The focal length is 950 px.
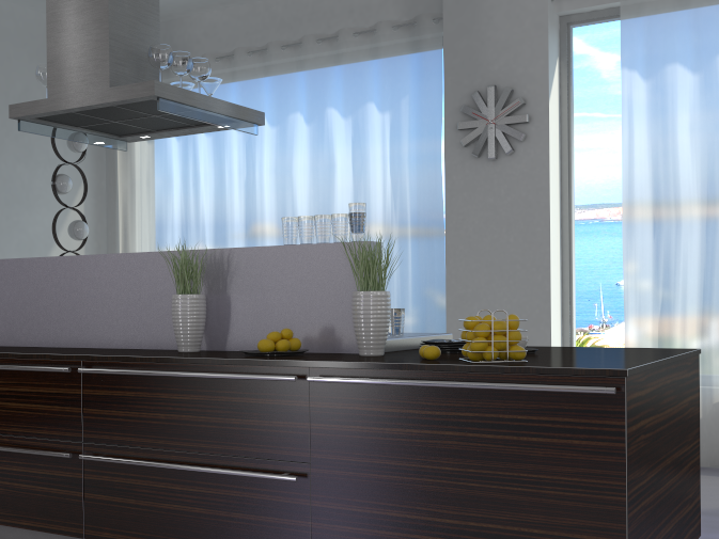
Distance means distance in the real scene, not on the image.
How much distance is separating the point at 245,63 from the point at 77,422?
14.6 ft

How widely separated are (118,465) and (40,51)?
5137mm

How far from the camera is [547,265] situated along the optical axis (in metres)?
6.37

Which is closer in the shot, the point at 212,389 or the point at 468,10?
the point at 212,389

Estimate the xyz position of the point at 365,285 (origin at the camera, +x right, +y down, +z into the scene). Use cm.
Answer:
(2, 6, 359)

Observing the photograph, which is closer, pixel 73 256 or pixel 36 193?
pixel 73 256

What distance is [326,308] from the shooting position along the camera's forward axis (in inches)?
151

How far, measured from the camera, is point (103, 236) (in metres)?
8.41

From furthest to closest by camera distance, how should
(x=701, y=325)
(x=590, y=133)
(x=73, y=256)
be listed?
1. (x=590, y=133)
2. (x=701, y=325)
3. (x=73, y=256)

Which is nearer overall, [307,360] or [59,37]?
[307,360]

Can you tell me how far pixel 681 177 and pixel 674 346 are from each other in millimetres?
1061

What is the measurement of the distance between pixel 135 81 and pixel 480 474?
2745mm

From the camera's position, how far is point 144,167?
816 centimetres

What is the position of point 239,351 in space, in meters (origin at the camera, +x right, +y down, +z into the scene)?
(-0.51, 0.35, 4.00)

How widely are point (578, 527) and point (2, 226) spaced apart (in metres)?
5.85

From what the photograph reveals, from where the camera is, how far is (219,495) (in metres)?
3.50

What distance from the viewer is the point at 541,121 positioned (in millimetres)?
6416

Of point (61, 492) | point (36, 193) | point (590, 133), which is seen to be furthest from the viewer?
point (36, 193)

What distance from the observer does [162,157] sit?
8.07 metres

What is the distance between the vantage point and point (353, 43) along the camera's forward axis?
718cm

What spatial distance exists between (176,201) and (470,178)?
2657mm

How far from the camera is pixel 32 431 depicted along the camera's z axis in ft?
13.0

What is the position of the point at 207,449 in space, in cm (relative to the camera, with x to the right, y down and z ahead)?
(-57, 68, 353)
